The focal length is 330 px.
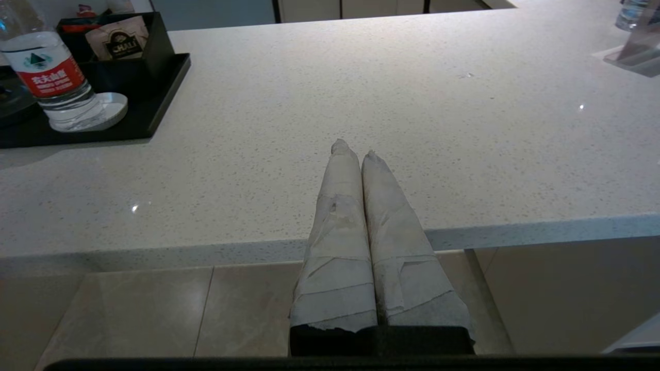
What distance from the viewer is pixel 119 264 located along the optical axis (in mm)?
356

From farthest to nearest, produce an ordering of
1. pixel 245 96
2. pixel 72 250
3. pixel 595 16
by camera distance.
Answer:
1. pixel 595 16
2. pixel 245 96
3. pixel 72 250

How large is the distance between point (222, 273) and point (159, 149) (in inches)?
35.53

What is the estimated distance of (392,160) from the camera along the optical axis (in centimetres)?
41.5

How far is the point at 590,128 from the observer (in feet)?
1.441

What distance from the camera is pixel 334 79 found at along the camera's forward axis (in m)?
0.560

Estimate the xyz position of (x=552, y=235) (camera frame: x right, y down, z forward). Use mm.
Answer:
(239, 52, 355)

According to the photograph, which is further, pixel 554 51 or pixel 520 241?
pixel 554 51

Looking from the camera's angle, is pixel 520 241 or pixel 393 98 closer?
pixel 520 241

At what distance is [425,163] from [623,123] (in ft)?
0.938

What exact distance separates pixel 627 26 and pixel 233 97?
75.3cm

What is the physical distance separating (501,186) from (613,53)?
1.389 feet

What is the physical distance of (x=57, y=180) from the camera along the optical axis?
420 mm

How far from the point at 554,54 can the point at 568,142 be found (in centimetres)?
25.5

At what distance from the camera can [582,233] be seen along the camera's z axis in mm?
354

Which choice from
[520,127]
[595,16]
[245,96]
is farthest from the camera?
[595,16]

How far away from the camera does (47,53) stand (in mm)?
403

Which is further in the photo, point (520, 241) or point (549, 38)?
point (549, 38)

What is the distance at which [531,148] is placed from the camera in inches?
16.42

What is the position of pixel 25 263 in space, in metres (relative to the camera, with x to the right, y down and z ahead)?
(-0.327, 0.081, 0.349)

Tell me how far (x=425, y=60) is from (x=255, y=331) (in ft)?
3.178

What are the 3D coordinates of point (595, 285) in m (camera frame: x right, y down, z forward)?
(0.546, 0.203, 0.676)

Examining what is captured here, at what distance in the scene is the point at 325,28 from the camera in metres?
0.713
